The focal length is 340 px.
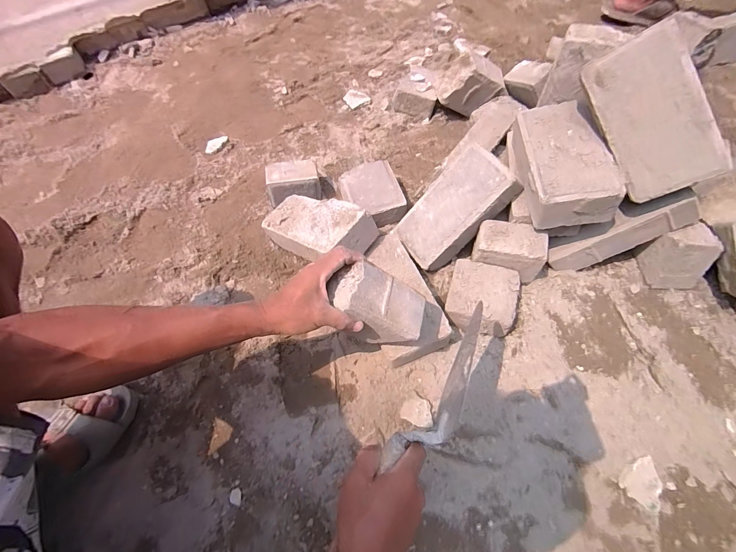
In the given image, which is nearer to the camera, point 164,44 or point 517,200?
point 517,200

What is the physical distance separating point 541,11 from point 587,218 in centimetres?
93.0

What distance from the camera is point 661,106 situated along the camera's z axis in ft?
1.498

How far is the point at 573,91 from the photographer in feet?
1.948

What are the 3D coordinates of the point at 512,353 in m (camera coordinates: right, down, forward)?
(0.230, 0.124, 0.554)

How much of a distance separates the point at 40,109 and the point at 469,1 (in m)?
1.327

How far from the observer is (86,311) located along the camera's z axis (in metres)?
0.324

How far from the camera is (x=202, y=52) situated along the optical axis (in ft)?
3.416

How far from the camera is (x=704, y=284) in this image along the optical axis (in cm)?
57.3

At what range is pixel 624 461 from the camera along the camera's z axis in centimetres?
44.4

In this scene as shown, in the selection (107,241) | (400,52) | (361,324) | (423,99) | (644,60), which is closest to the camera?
(361,324)

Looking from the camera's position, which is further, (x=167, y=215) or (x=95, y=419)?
(x=167, y=215)

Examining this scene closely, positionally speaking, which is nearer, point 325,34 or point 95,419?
point 95,419

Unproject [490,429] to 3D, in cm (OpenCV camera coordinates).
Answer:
(17.5, 22.0, 49.2)

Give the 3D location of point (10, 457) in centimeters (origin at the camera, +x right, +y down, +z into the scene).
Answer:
(-34.4, 17.5, 32.0)

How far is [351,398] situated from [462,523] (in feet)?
0.704

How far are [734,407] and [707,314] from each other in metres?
0.146

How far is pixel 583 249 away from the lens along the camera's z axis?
22.62 inches

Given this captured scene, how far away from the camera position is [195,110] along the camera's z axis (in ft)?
2.964

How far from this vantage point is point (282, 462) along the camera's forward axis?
0.483m

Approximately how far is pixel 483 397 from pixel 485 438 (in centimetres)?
5.5

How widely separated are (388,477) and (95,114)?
1.146 meters

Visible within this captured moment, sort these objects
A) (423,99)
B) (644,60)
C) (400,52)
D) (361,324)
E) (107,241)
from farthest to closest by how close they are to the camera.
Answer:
(400,52) → (423,99) → (107,241) → (644,60) → (361,324)
